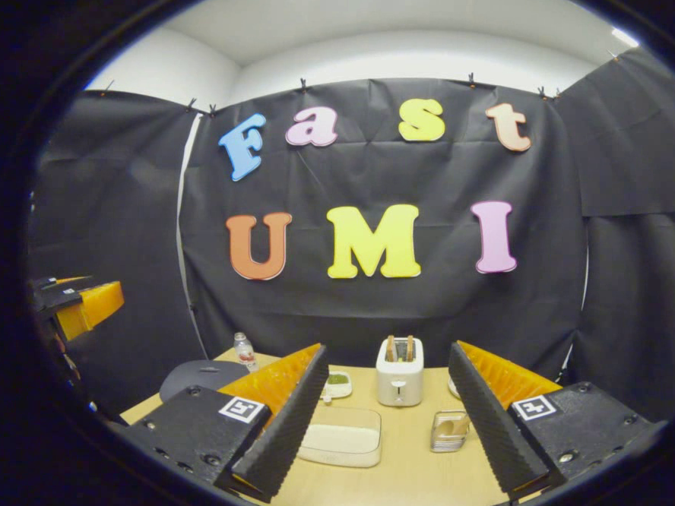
Is the camera more than 2000 millimeters away from the surface at 505,253? Yes or no?
=> No
Depth of the surface at 578,267 from the viewer (millimetres)?
=> Looks like 646 millimeters.
closer one? the surface at 270,140 / the surface at 398,121
=> The surface at 398,121 is nearer the lens.
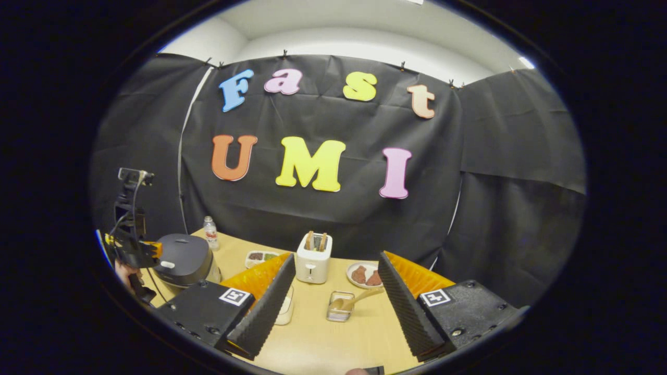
Is the camera more than 2000 millimeters away from the surface at 378,214? Yes or no?
=> No
Depth of the surface at 462,261 from the viewer (millimetres)?
=> Looks like 696 millimeters.
closer one? the surface at 429,202 / the surface at 345,264
=> The surface at 345,264 is nearer the lens.
